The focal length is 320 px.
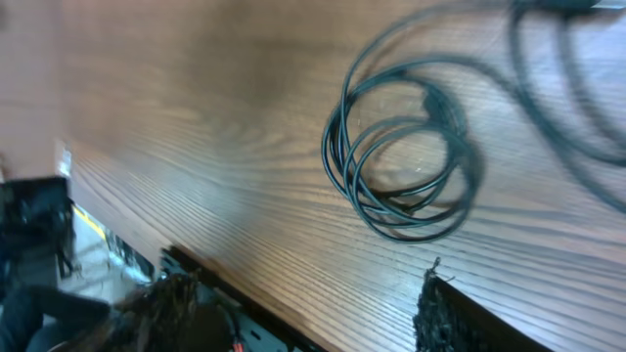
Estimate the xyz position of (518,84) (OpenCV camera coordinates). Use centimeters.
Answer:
(13.4, -5.8, 20.3)

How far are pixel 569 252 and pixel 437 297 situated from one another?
175 mm

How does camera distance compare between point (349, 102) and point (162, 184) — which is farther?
point (162, 184)

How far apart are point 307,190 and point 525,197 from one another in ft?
0.588

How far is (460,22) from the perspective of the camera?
0.217 meters

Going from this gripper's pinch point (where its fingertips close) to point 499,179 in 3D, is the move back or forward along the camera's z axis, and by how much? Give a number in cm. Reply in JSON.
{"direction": "forward", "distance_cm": 12.1}

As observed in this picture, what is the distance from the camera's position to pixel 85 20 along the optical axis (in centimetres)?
54.6

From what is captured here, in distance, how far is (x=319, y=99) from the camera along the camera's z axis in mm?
291

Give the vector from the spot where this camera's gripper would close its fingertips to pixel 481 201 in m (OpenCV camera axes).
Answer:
(0.122, -0.015, 0.130)

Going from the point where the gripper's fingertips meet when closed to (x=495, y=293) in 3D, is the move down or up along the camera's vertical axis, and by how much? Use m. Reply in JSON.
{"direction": "down", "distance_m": 0.051}

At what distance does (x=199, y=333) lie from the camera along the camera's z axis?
0.331m

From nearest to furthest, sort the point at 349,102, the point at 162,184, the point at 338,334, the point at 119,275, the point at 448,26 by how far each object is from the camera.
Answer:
the point at 448,26 → the point at 349,102 → the point at 338,334 → the point at 162,184 → the point at 119,275

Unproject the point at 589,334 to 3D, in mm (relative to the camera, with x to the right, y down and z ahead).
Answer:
(176, 101, 199)

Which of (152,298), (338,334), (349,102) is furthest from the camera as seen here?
(338,334)

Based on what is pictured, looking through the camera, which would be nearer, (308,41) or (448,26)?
(448,26)

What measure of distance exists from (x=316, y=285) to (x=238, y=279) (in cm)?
12.2

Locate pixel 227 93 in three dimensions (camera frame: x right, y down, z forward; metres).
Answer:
(-0.095, -0.092, 0.362)

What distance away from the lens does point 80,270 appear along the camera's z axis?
120.73 inches

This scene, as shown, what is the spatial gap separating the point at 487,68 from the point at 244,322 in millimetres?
341

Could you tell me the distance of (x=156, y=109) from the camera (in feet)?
1.482

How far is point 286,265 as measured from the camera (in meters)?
0.344

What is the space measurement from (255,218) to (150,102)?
0.250 m

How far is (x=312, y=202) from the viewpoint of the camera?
31.2cm

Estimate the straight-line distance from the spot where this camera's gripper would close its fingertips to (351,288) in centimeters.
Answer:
22.0

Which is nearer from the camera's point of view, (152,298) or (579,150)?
(152,298)

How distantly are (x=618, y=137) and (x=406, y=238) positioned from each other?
0.479 feet

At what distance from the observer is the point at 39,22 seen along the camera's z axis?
23.34 inches
